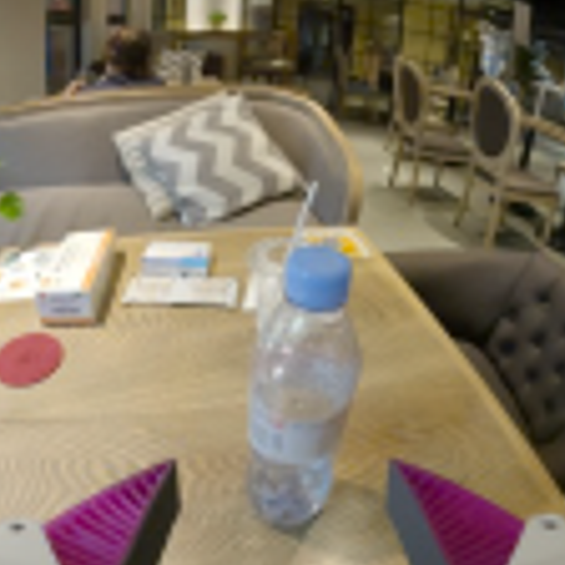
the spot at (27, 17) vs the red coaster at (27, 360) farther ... the spot at (27, 17)
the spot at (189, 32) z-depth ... 4.30 meters
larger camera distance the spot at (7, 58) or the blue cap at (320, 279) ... the spot at (7, 58)
